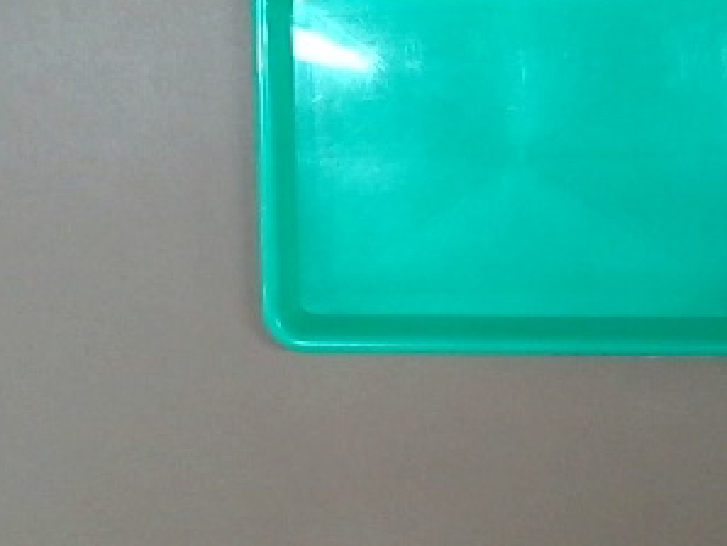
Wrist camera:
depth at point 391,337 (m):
0.621
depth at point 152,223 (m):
0.643
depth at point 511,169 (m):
0.613
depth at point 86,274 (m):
0.654
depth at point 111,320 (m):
0.659
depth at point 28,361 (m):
0.670
